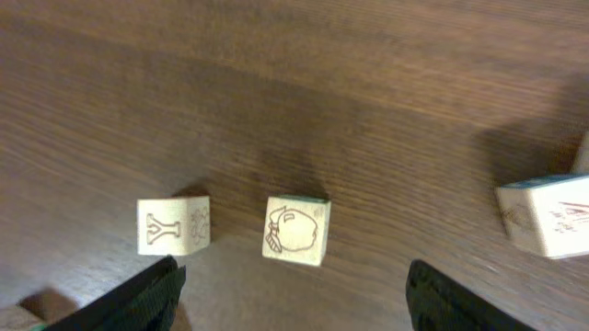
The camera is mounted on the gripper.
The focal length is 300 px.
In the direction the gripper is pointing, how far off is the block located at <297, 214>?
Answer: ~5.1 centimetres
How far should the hand move laterally to line up with the block located at <297, 214>?
Answer: 0.3 centimetres right
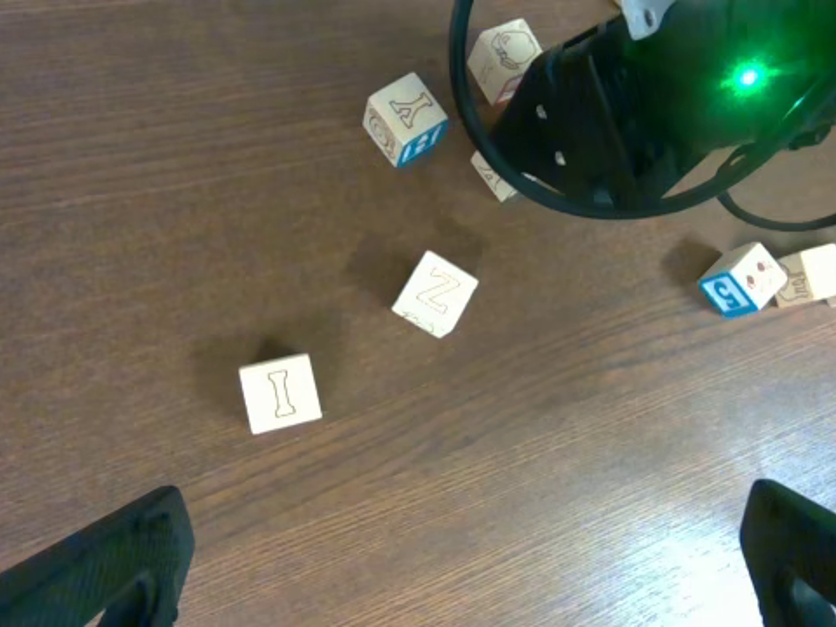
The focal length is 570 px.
In the direction the gripper is pointing, how far off is the plain-topped block located at <277, 382>?
Answer: ~14.0 centimetres
How far should the hand move laterally to line up with the plain-topped block located at <277, 382>?
Answer: 8.4 centimetres left
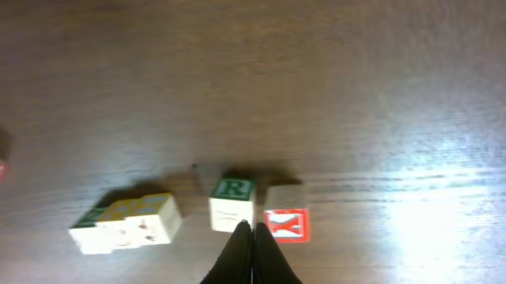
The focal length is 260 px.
In the direction the gripper is pointing, how far off is the red-bordered block located at <287, 221>?
Answer: ~6.9 centimetres
How far should the hand move laterally to line up with the red-bordered block located at <287, 221>?
Answer: 2.5 centimetres right
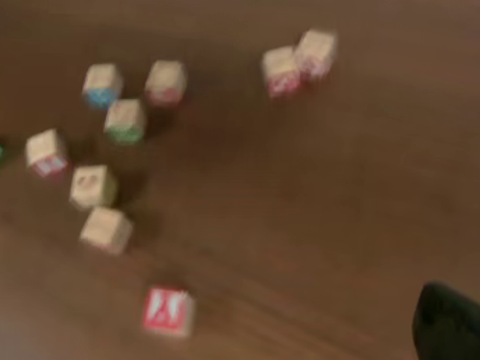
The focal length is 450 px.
In the direction the gripper is pointing, how far off is the red-bordered block located at <166, 310>?
Answer: ~19.2 centimetres
How far should the hand move laterally to line up with the red-bordered block located at <166, 310>?
Answer: 2.4 centimetres left
